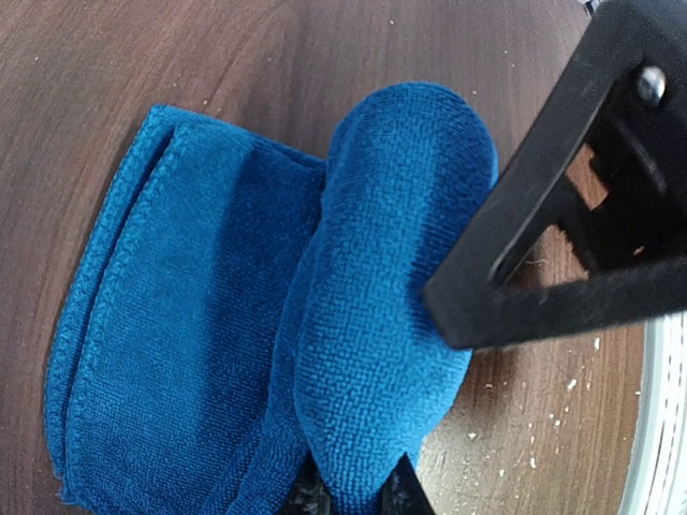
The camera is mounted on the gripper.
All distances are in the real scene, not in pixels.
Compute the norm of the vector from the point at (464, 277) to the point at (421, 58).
About 15.0 cm.
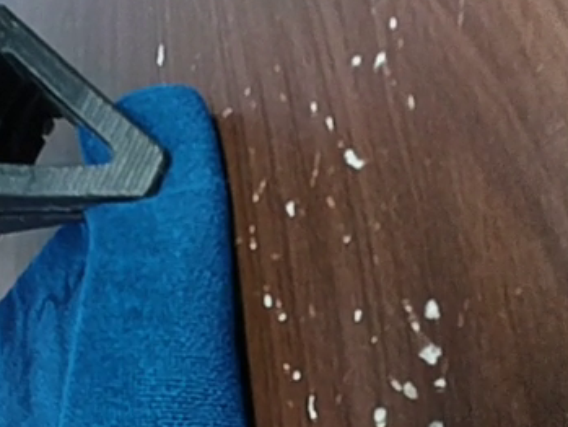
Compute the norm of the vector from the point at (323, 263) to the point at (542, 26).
About 7.1 cm.
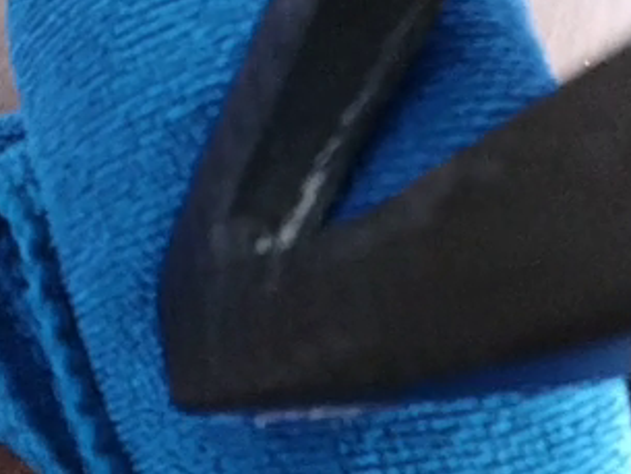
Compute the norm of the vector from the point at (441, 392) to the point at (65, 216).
About 4.3 cm.
